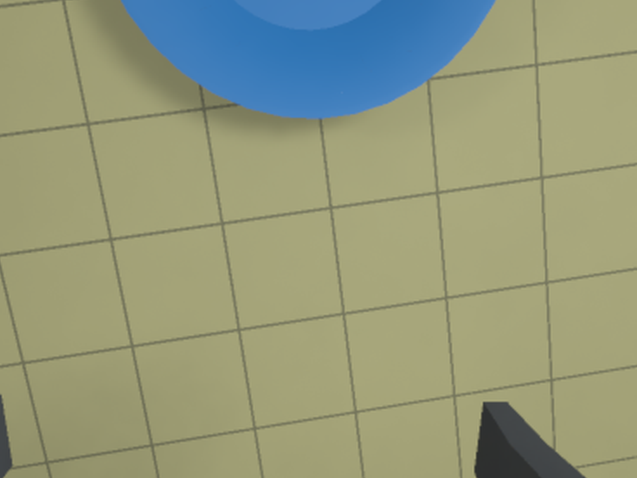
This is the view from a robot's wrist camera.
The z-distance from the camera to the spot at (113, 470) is 23 centimetres.
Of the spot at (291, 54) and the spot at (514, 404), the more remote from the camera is the spot at (514, 404).
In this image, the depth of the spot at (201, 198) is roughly 23 centimetres.
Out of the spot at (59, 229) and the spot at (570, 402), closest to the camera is the spot at (59, 229).
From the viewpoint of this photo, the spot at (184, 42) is 21 centimetres away.
